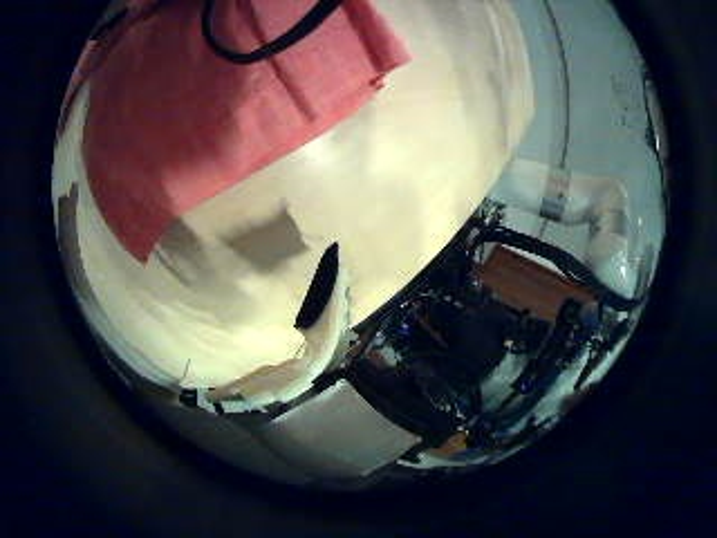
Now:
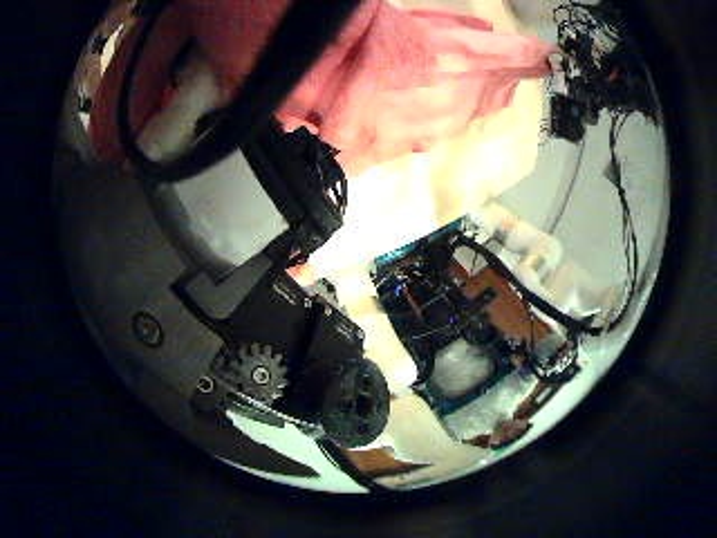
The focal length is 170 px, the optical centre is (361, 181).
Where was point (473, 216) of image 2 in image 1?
[495, 192]
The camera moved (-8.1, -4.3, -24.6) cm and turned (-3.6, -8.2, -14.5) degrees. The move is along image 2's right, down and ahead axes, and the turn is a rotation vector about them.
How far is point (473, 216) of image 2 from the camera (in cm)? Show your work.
In image 1: (495, 192)
Lens distortion: too large to triangulate
Estimated depth ≈ 47.6 cm
